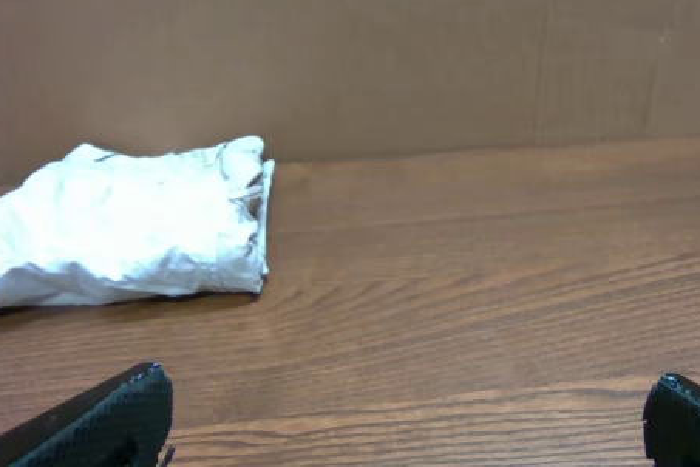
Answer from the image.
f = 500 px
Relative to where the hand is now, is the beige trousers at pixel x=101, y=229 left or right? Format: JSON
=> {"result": "left"}
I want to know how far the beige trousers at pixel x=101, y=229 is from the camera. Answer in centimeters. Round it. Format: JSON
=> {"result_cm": 41}
